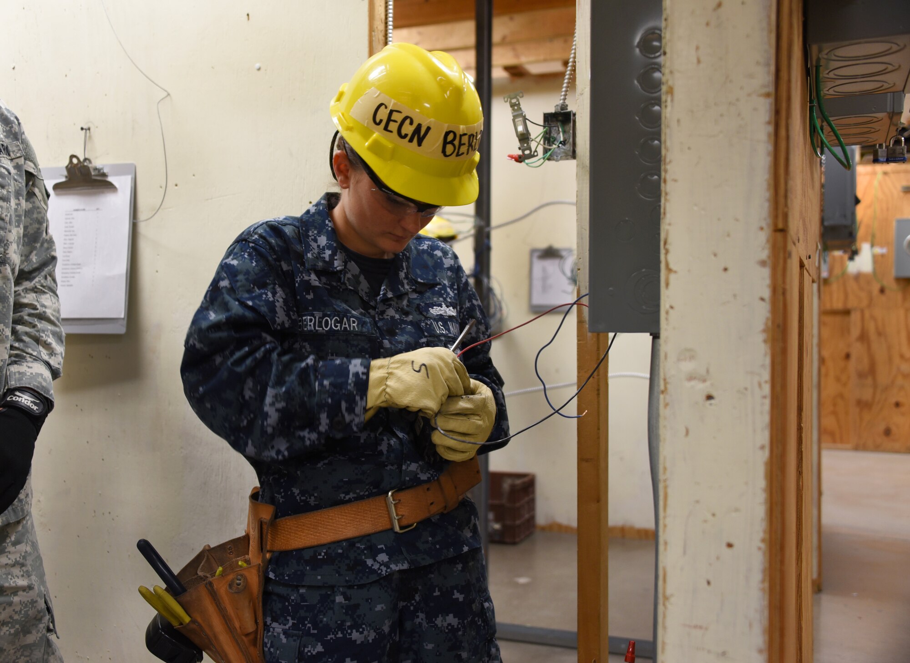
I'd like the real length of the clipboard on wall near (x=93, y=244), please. Best guess, 0.33 m.
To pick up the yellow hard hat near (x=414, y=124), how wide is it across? 0.25 m or so.
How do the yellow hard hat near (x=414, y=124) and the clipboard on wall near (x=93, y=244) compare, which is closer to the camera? The yellow hard hat.
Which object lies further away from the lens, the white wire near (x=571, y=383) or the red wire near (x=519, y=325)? I'd go with the white wire.
